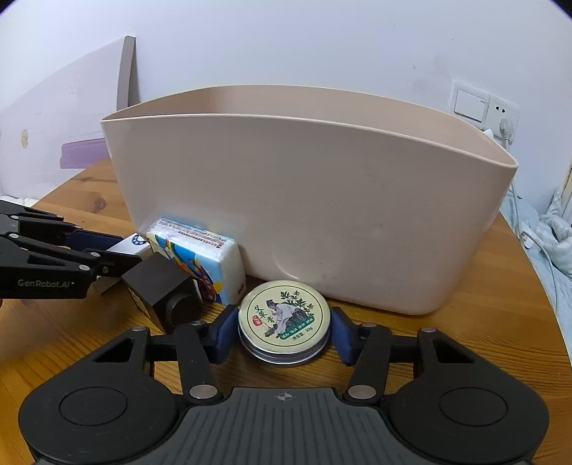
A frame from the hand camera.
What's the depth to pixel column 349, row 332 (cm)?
Pixel column 349, row 332 sits about 10.2 cm away.

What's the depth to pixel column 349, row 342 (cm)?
Pixel column 349, row 342 sits about 9.7 cm away.

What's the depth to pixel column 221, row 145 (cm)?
Pixel column 221, row 145 sits about 12.4 cm away.

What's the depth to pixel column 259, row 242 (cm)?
Pixel column 259, row 242 sits about 15.8 cm away.

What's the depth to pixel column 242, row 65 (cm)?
Pixel column 242, row 65 sits about 52.7 cm away.

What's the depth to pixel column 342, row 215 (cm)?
Pixel column 342, row 215 sits about 12.8 cm away.

